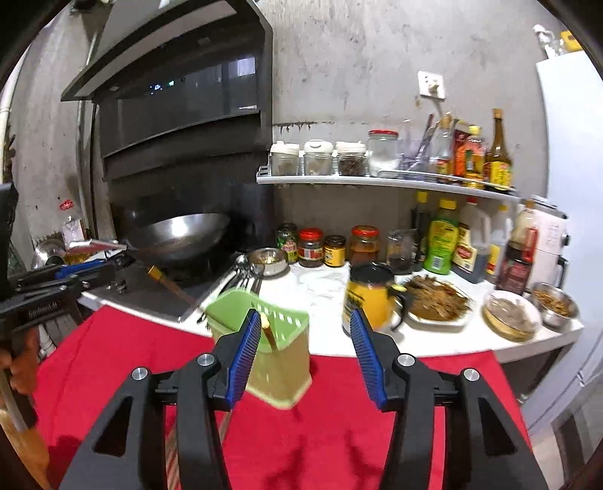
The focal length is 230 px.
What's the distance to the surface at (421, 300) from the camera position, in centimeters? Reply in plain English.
Looking through the camera, the surface at (421, 300) is about 48.6 centimeters away.

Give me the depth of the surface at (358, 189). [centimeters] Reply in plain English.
The z-distance from the camera to the surface at (358, 189) is 68.5 centimeters.

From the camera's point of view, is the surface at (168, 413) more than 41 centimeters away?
No.

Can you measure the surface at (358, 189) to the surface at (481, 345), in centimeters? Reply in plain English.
distance from the surface at (358, 189) to the surface at (481, 345) is roughly 55.2 centimeters

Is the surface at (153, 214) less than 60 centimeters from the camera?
No.

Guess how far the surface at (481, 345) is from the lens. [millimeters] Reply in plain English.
The depth of the surface at (481, 345) is 359 millimeters.

